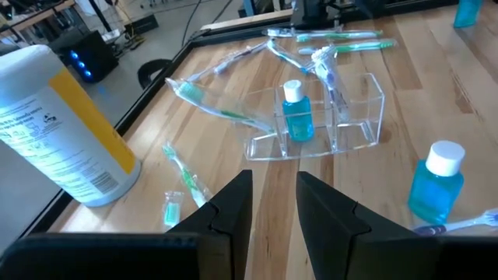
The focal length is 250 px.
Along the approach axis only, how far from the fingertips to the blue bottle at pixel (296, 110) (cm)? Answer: 23.2
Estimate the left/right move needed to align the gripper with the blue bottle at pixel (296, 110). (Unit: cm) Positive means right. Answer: +4.9
